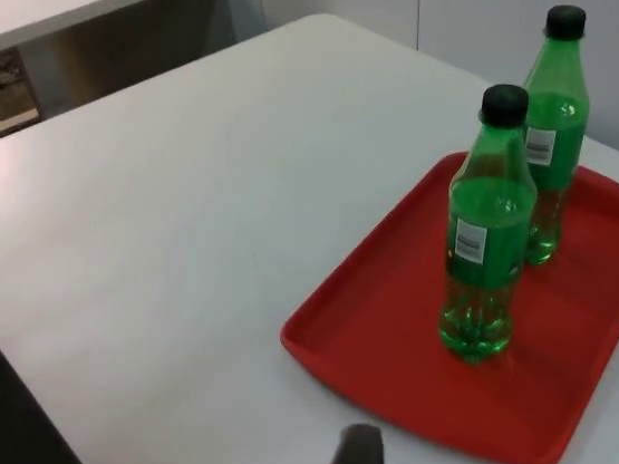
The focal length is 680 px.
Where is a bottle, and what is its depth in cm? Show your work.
Pixel: (492, 190)
Edge pixels: (448, 220), (528, 226)
Apparent size = √((528 - 448)² + (226 - 220)²) = 80 px
Physical size ≈ 5.7 cm
Depth = focal length · physical size / apparent size = 680 · 5.7 / 80 = 48.5 cm
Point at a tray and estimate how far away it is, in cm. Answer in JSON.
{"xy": [363, 335], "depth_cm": 60.8}
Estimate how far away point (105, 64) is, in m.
1.53
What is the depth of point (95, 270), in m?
0.68
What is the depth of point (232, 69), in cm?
98.5
